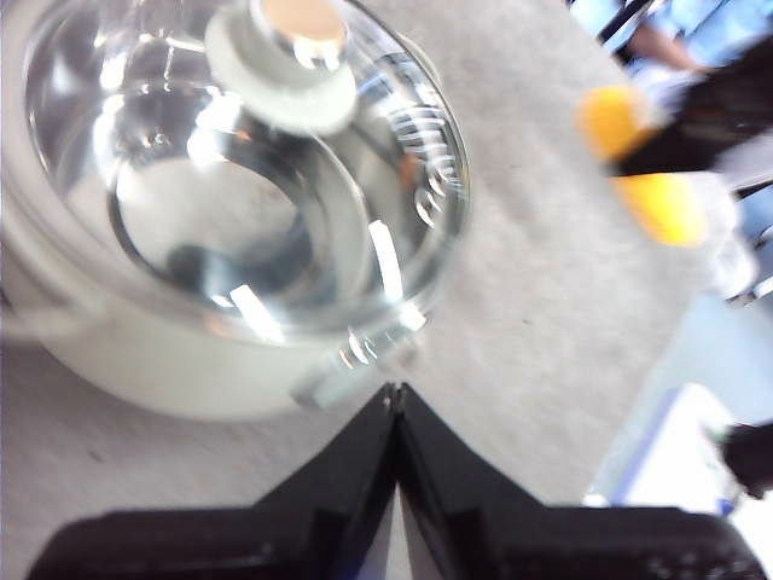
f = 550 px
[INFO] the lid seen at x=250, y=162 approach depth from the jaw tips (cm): 26.5
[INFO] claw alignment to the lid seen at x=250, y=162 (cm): 9.8 to the left and 2.3 up
